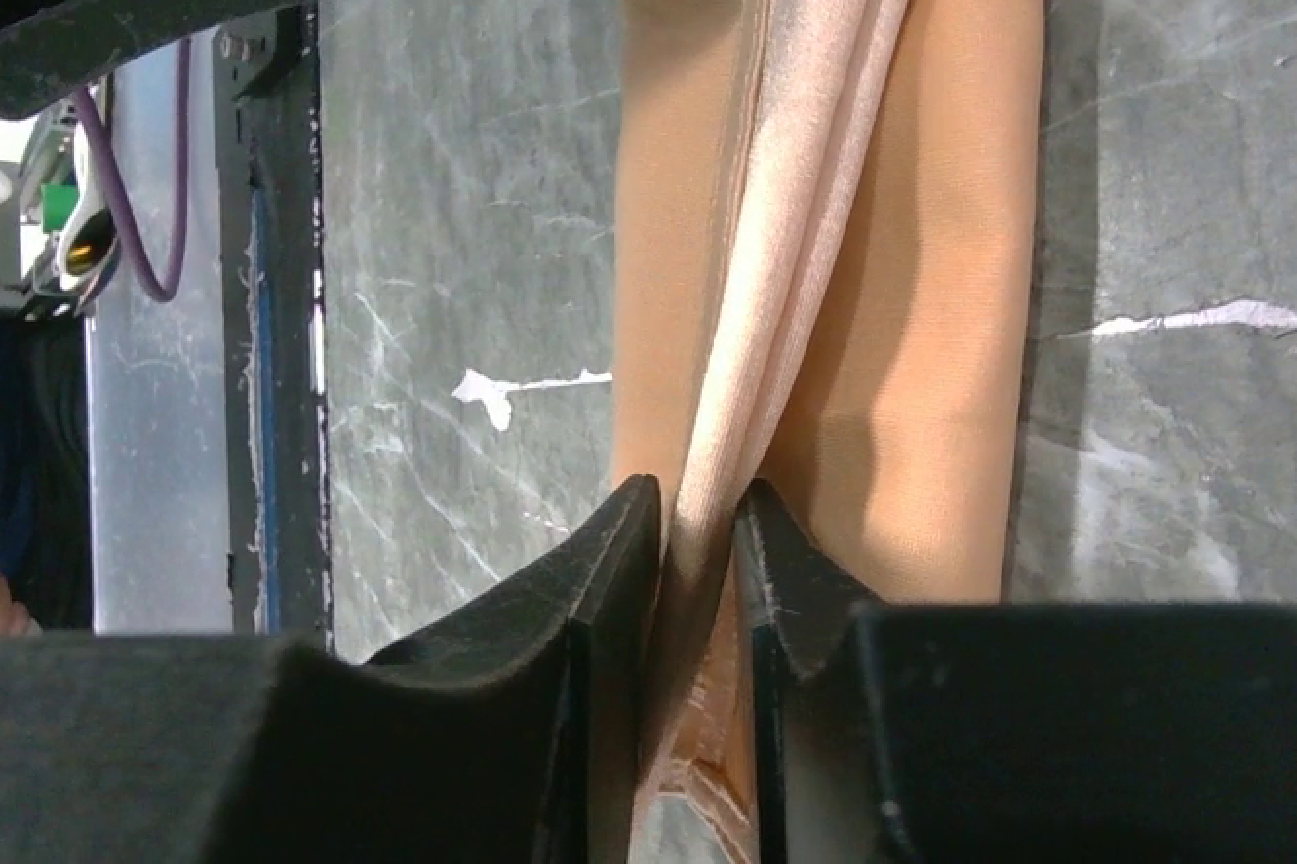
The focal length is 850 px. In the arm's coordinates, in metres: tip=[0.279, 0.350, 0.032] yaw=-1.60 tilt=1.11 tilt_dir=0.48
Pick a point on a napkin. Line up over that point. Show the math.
Napkin: pixel (941, 318)
Where the gripper would land: (771, 491)
Error right in the picture ≈ 0.046 m
Error up in the picture ≈ 0.028 m
Picture right, in the arm's axes = (cos(yaw), sin(yaw)) = (cos(-1.60), sin(-1.60)) = (-0.029, -1.000)
Picture up, in the arm's axes = (-sin(yaw), cos(yaw)) = (1.000, -0.029)
Move = error right * picture right + error up * picture up = 0.046 * (-0.029, -1.000) + 0.028 * (1.000, -0.029) = (0.027, -0.047) m
New position = tip + move = (0.279, 0.350) + (0.027, -0.047) = (0.306, 0.303) m
Length of the move = sqrt(0.027^2 + (-0.047)^2) = 0.054 m
Lined up already (within 0.02 m)? 0.054 >= 0.02, so no
